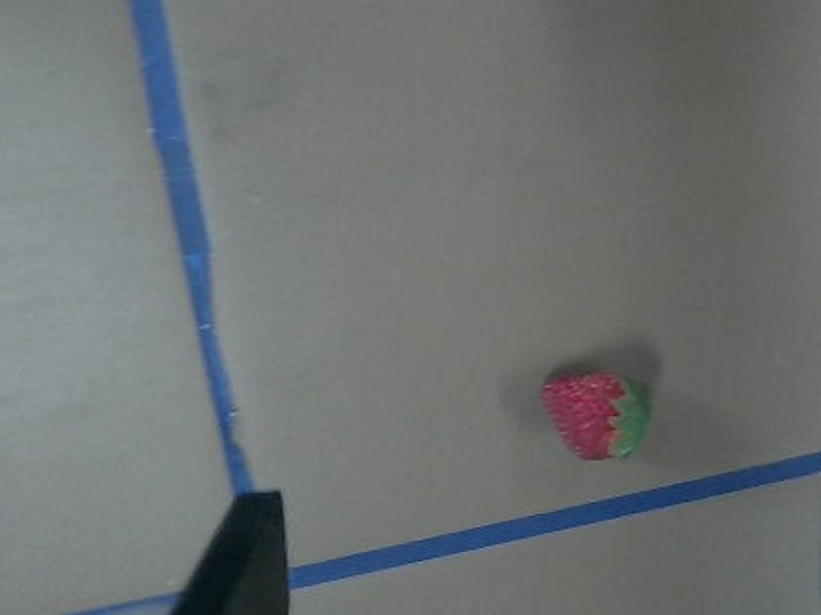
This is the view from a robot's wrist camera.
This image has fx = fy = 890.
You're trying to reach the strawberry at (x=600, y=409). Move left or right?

Right, as far as I can tell.

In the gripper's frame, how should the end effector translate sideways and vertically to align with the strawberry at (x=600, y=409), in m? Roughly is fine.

Move the gripper 0.03 m right and 0.04 m down.

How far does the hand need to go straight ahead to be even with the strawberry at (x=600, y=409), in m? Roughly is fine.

Around 0.15 m to go.

